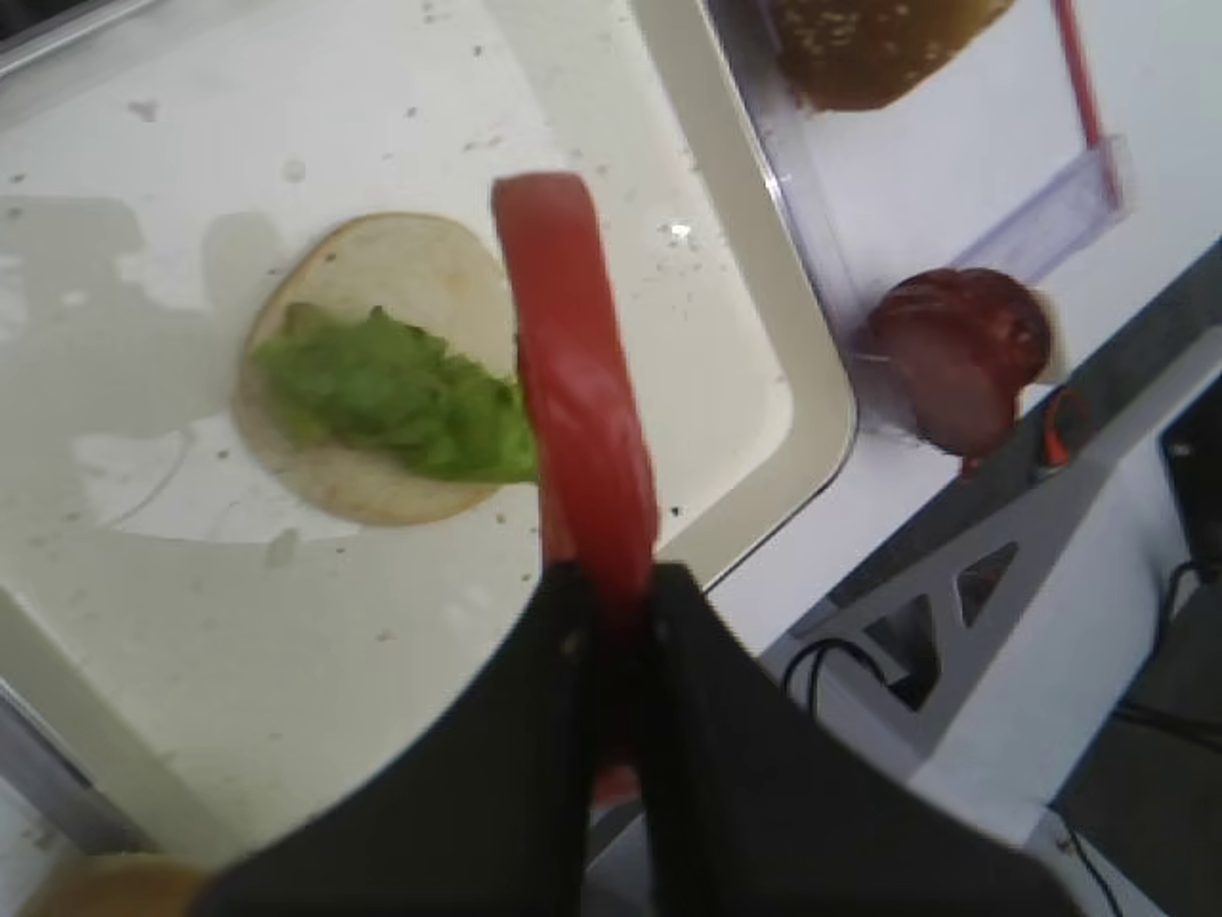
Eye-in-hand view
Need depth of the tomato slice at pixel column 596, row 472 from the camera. The tomato slice at pixel column 596, row 472 lies at roughly 105 millimeters from the camera.
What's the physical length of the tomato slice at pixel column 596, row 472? Measured end to end, the tomato slice at pixel column 596, row 472 is approximately 56 millimeters.
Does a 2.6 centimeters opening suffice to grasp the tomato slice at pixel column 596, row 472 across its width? Yes.
